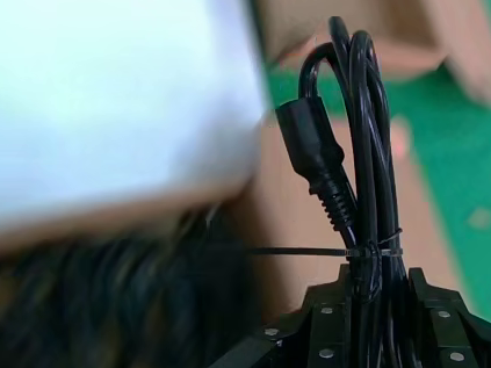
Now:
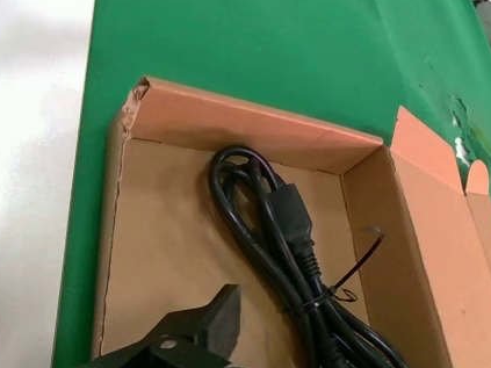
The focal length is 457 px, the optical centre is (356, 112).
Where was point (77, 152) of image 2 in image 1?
out of view
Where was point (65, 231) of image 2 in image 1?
out of view
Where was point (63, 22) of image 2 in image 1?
out of view
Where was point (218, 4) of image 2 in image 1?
out of view
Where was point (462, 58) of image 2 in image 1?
out of view
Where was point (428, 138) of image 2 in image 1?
out of view
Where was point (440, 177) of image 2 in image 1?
out of view
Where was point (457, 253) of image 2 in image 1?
out of view
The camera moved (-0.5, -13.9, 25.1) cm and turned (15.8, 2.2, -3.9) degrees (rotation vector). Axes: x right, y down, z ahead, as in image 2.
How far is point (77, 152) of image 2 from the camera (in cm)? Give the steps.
In image 1: out of view, so can't triangulate
Depth by eye ≈ 23.7 cm
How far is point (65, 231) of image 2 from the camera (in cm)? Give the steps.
In image 1: out of view, so can't triangulate
Depth by eye ≈ 21.3 cm
